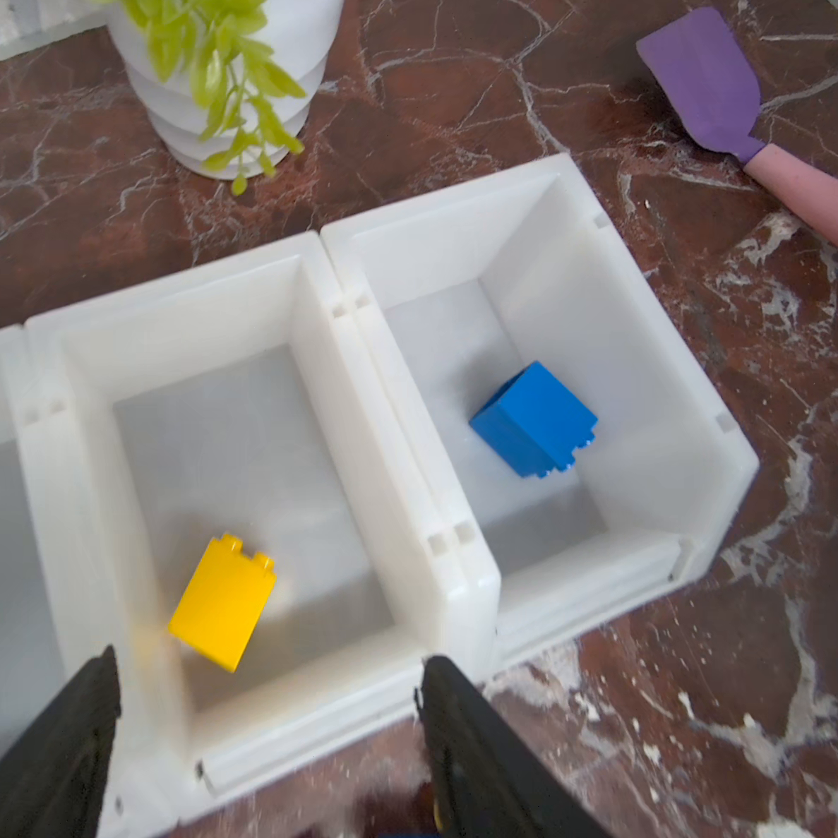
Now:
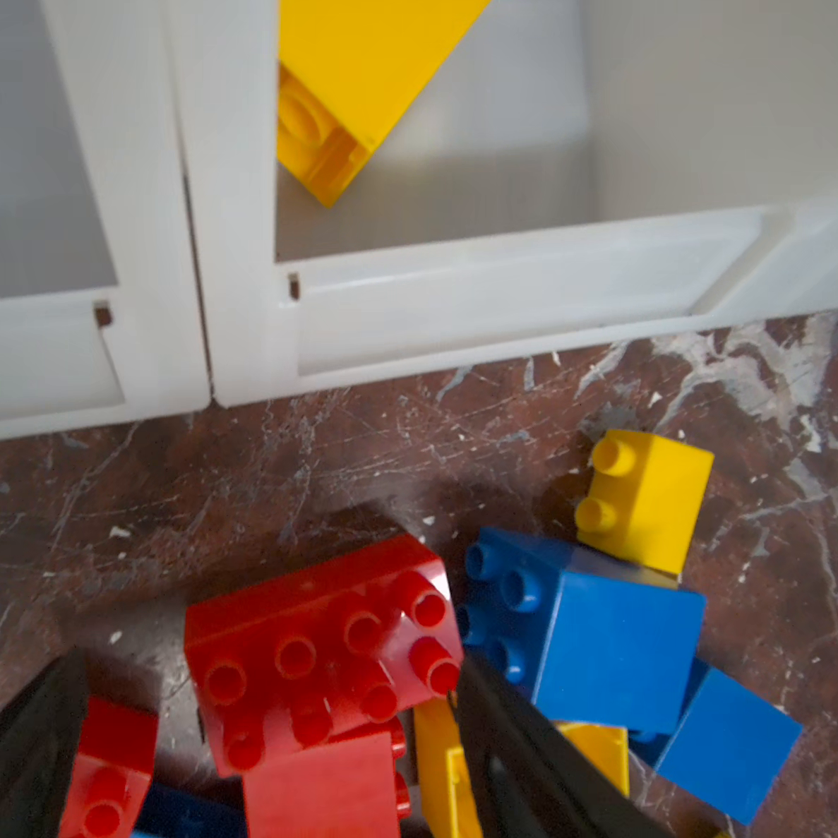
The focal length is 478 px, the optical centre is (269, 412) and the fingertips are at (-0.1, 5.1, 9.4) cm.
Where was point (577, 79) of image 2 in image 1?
[356, 539]
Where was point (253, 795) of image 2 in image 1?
out of view
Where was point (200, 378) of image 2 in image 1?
[169, 816]
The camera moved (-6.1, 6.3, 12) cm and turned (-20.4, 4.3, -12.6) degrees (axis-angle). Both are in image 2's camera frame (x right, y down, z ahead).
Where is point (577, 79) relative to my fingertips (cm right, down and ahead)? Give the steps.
In image 1: (356, 539)
Lens distortion: small, but non-square pixels can throw off triangulation
Depth by eye ≈ 12.6 cm
Right of the camera ≈ 8.2 cm
Down from the camera ≈ -8.2 cm
Offset = (right, down, depth) - fingertips = (8.2, -8.2, 12.6) - (-0.1, 5.1, 9.4) = (8.3, -13.3, 3.2) cm
Between the fingers? no
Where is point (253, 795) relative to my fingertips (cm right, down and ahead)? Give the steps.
In image 1: out of view, so can't triangulate
Depth by eye ≈ 11.6 cm
Right of the camera ≈ -0.4 cm
Down from the camera ≈ 8.7 cm
Offset = (right, down, depth) - fingertips = (-0.4, 8.7, 11.6) - (-0.1, 5.1, 9.4) = (-0.3, 3.6, 2.2) cm
Between the fingers? no
